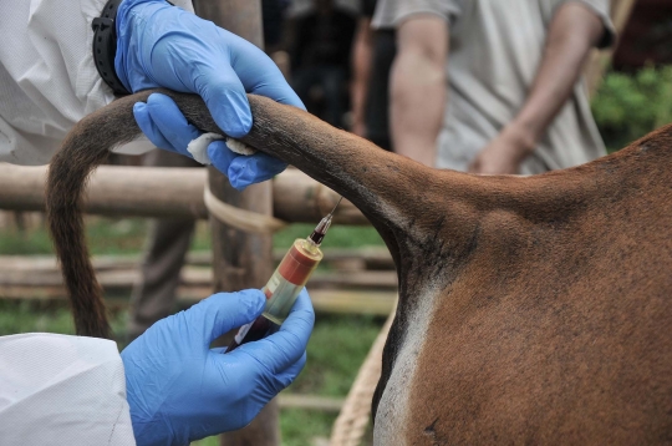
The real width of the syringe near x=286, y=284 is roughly 1 inch.
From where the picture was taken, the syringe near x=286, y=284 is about 28 inches away.
